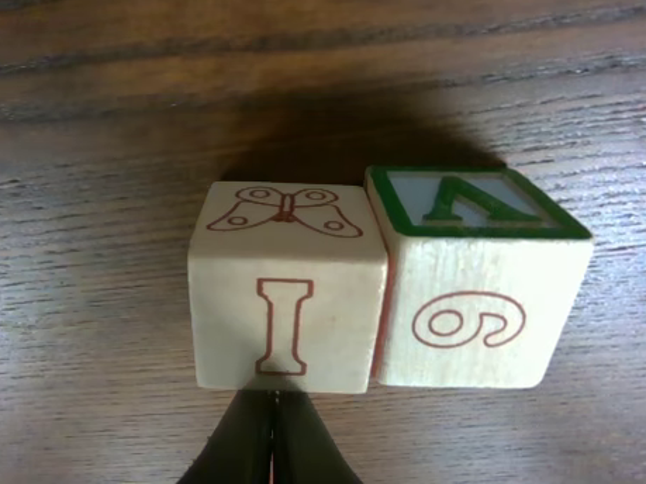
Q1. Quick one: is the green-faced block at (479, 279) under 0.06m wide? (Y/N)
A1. Y

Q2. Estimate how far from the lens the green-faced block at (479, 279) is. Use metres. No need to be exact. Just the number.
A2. 0.07

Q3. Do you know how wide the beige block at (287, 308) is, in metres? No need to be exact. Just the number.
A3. 0.03

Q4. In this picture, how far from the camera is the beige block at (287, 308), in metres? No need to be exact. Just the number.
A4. 0.07

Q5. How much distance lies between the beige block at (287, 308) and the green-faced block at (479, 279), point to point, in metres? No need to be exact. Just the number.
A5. 0.03

